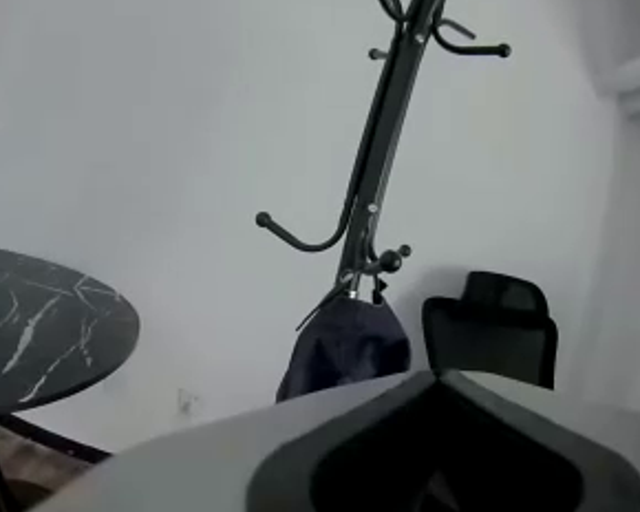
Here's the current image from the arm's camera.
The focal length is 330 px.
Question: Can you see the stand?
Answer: Yes.

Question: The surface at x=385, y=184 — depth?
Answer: ~413mm.

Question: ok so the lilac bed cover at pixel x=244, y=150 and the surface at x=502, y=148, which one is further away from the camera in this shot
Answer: There isn't a lilac bed cover in this view.

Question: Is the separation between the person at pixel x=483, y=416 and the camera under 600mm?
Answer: I'd need a view that shows the person, and this one doesn't.

